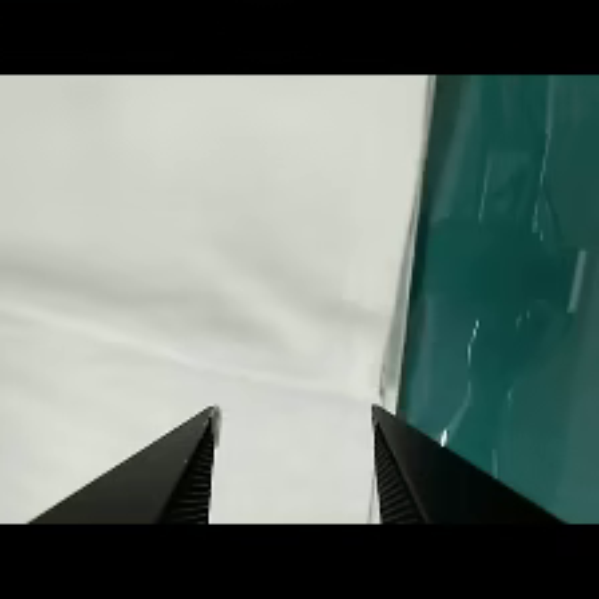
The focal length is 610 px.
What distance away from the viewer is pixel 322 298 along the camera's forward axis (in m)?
0.246

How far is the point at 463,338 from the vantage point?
23.5 centimetres

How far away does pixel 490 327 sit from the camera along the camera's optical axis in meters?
0.230

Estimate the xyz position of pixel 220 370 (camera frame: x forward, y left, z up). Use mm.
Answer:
(270, 17, -17)

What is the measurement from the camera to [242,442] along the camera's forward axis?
0.280 meters

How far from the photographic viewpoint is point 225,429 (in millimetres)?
280

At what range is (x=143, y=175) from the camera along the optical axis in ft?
0.835

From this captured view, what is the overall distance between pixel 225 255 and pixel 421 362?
0.090 metres

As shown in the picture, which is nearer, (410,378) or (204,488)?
(204,488)

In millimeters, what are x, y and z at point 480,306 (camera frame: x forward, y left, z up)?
(229, -82, 10)

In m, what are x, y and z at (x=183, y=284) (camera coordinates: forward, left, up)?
(0.264, 0.033, 0.021)

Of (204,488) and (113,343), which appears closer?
(204,488)

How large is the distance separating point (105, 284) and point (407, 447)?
0.574ft

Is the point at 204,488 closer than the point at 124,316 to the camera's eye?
Yes

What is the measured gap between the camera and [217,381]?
0.273 meters

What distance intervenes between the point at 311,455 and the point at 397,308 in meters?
0.077

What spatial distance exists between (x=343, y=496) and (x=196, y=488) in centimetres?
14.3

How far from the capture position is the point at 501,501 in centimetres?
11.4

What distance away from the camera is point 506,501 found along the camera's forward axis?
0.376ft

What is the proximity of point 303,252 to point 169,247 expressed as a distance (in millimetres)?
59

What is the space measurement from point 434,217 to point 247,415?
4.58 inches
